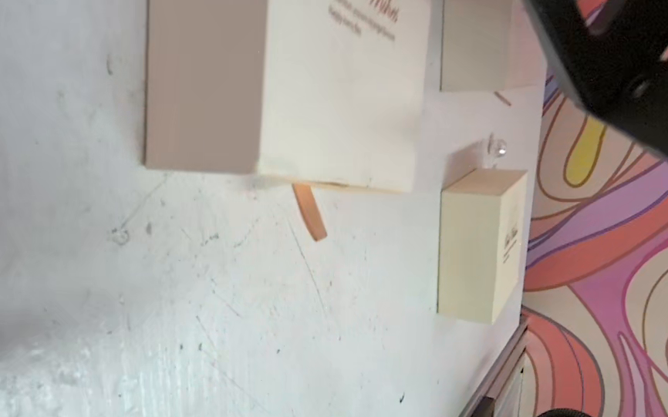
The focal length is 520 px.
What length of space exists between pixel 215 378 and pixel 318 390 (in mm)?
68

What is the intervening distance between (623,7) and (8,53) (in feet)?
0.52

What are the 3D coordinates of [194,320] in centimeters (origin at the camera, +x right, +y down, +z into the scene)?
(-4.0, 3.1, 14.4)

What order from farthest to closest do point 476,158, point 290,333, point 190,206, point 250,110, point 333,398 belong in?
1. point 476,158
2. point 333,398
3. point 290,333
4. point 190,206
5. point 250,110

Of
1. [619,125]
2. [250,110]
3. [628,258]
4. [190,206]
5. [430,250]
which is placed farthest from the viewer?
[628,258]

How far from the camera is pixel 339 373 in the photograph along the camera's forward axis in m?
0.23

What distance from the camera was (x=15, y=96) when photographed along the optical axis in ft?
0.33

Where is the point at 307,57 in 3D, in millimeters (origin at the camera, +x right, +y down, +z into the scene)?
(-7, -31, 123)

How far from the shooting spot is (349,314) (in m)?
0.23

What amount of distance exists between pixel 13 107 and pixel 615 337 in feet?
2.25

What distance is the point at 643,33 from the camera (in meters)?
0.16

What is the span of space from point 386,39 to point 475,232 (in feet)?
0.62

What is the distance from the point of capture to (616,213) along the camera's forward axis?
2.039 feet

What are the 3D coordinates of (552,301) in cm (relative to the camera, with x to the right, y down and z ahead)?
(27.5, 11.5, 66.6)

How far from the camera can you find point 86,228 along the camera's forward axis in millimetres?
113

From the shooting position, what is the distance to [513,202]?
343 mm

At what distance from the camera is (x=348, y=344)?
0.23 meters

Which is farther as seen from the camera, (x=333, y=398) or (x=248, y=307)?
(x=333, y=398)

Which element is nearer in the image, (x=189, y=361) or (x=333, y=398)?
(x=189, y=361)

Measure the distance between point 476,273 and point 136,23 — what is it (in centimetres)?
25.7

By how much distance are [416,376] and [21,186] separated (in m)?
0.27

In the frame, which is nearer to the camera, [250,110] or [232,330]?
[250,110]

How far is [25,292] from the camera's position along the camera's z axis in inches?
3.97
